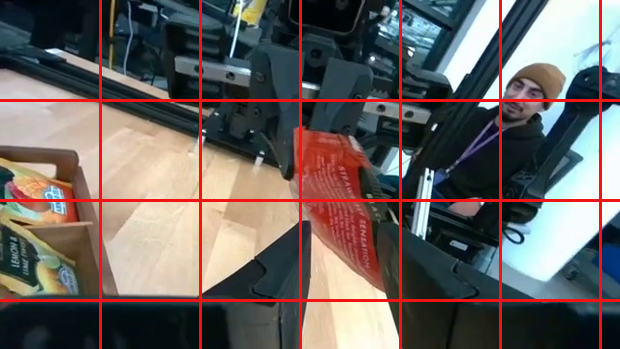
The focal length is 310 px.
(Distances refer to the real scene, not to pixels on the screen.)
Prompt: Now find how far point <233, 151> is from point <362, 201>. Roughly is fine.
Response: 490 mm

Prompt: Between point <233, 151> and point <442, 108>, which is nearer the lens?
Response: point <442, 108>

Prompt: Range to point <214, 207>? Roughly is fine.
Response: 413 mm

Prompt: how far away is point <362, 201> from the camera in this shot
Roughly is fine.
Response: 117 mm

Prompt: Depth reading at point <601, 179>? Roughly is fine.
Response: 2251 mm

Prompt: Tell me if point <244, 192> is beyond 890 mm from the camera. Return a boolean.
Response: false

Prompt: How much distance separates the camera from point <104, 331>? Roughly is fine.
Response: 36 mm

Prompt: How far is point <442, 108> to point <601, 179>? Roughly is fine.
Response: 2865 mm

